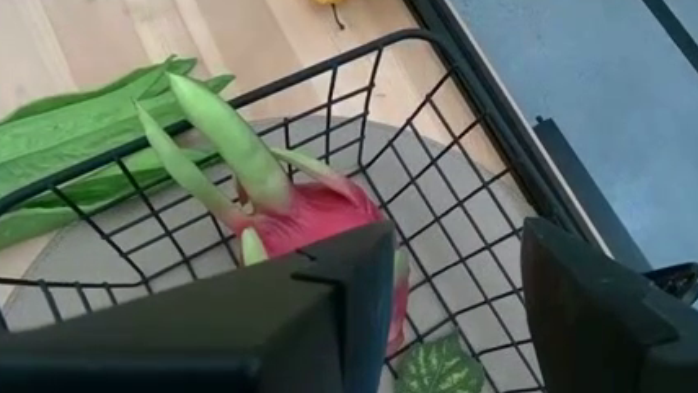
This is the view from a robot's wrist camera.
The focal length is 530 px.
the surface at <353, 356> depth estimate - 0.08 m
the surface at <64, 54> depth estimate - 0.36 m
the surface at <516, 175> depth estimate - 0.38 m
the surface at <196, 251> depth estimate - 0.34 m
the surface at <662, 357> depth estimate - 0.05 m
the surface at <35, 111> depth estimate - 0.33 m
